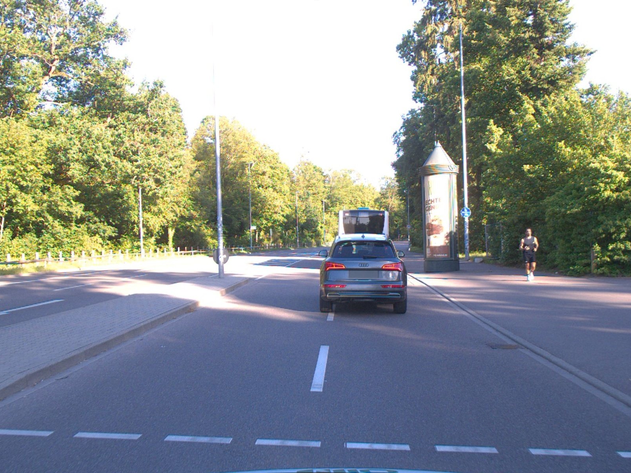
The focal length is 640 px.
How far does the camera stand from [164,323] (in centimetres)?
1180

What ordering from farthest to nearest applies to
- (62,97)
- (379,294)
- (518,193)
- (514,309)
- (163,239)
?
(163,239) > (62,97) > (518,193) > (514,309) > (379,294)

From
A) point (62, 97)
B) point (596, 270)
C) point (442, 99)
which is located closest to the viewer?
point (596, 270)

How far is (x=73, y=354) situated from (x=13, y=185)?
4432cm

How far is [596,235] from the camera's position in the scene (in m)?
21.3

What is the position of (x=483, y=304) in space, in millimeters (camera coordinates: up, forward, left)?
(-1555, 15279, -4030)

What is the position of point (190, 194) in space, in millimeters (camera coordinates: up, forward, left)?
(4366, 69341, 13663)

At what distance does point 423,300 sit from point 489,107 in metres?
28.0

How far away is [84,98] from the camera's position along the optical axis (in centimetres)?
5817

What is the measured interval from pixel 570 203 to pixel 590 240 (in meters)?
1.62

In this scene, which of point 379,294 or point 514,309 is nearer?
point 379,294

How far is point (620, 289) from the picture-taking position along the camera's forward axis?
16.9 meters

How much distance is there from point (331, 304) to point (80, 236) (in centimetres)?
4193

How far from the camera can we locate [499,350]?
373 inches

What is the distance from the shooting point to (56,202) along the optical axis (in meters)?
45.2

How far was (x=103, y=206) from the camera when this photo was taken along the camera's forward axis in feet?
183

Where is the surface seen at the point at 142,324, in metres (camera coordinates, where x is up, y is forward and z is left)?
(-1.45, 11.01, 3.00)

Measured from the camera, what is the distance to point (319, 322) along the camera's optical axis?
12388 millimetres

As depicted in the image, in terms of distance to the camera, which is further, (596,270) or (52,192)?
(52,192)

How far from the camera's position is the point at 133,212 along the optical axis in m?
59.5

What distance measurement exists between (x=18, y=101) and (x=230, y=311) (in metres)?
42.0

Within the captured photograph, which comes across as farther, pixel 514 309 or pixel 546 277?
pixel 546 277

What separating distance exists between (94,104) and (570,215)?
2160 inches
